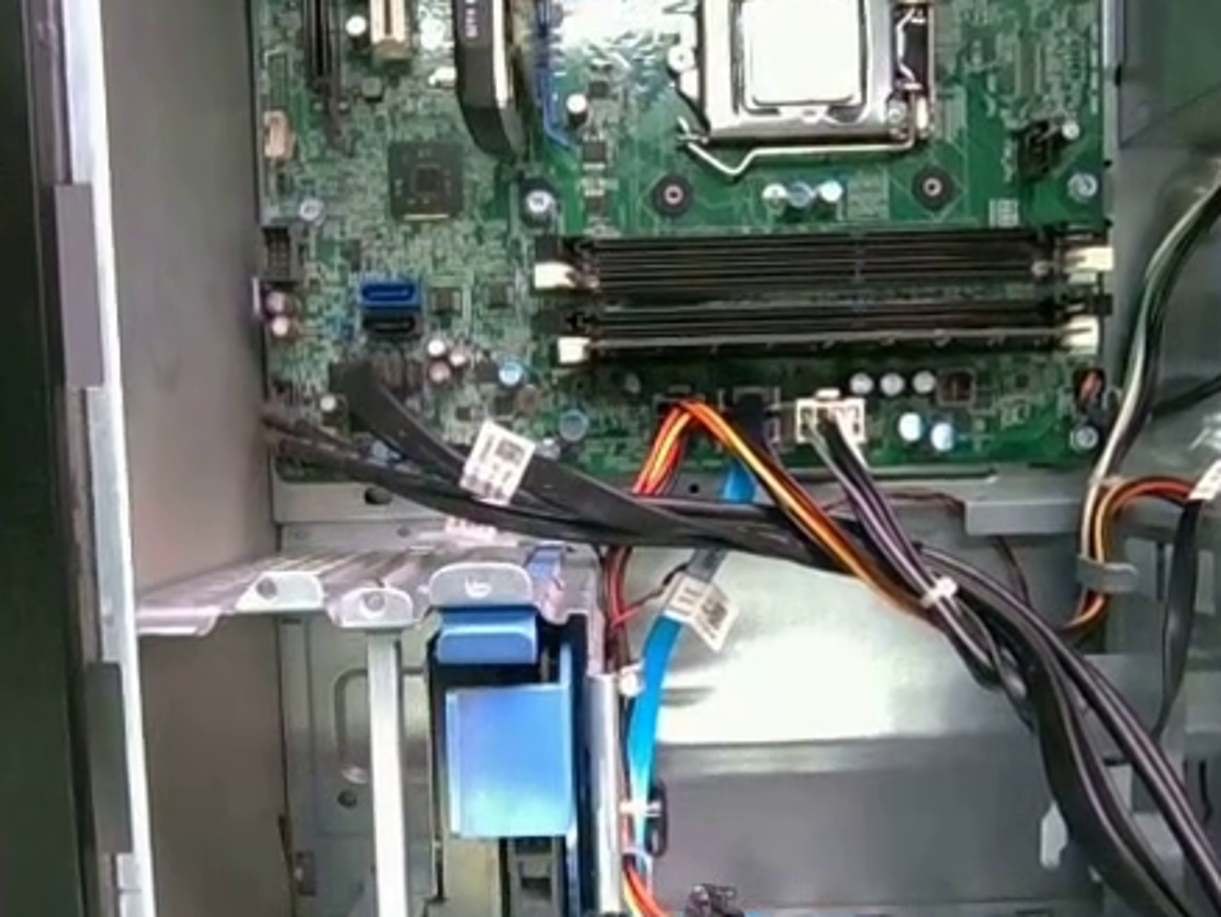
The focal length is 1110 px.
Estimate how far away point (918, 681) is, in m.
0.346
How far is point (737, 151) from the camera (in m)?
0.318
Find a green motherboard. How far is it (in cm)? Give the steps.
Location: (795, 165)
Edges: (263, 160), (1105, 160)
Apparent size = 1105 − 263 = 842 px
Real size ≈ 24.4 cm
Depth = focal length × real size ÷ apparent size = 1110 × 24.4 ÷ 842 = 32.2 cm
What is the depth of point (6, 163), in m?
0.166
